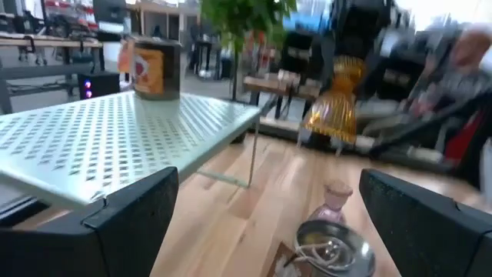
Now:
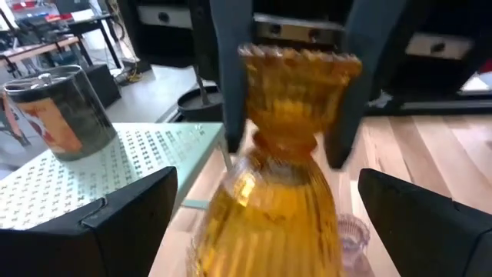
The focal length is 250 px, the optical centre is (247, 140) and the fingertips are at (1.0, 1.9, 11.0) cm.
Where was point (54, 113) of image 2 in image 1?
[159, 63]
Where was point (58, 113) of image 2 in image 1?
[161, 64]
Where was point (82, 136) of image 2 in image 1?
[165, 86]
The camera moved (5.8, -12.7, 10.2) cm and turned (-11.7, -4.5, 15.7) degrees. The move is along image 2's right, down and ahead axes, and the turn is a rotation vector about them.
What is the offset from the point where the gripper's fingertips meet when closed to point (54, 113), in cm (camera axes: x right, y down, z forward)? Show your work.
Match in image 1: (159, 63)
Lens distortion: small
With the camera's turn undone = (159, 63) rotated by (11.7, 4.5, -15.7) degrees = (149, 33)
Parallax in x = 149 - 54 = 95 px
Pixels from centre = 149 - 247 = -98 px
Depth = (focal length * move right - pixels from centre * move ahead) / parallax = (250 * 5.8 - (-98) * 10.2) / 95 = (1450 - (-999.6)) / 95 = 2449.6 / 95 = 25.8 cm
Right of the camera ≈ -20.3 cm
Down from the camera ≈ -2.9 cm
Offset = (right, down, depth) - fingertips = (-20.3, -2.9, 25.8) - (1.0, 1.9, 11.0) = (-21.3, -4.8, 14.8) cm
Is that point where the fingertips would close? no
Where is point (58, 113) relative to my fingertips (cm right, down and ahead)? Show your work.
Match in image 1: (161, 64)
Lens distortion: small
With the camera's turn undone = (161, 64) rotated by (11.7, 4.5, -15.7) degrees = (151, 33)
Parallax in x = 151 - 58 = 93 px
Pixels from centre = 151 - 247 = -96 px
Depth = (focal length * move right - pixels from centre * move ahead) / parallax = (250 * 5.8 - (-96) * 10.2) / 93 = (1450 - (-979.2)) / 93 = 2429.2 / 93 = 26.1 cm
Right of the camera ≈ -20.1 cm
Down from the camera ≈ -2.9 cm
Offset = (right, down, depth) - fingertips = (-20.1, -2.9, 26.1) - (1.0, 1.9, 11.0) = (-21.1, -4.8, 15.1) cm
Is that point where the fingertips would close? no
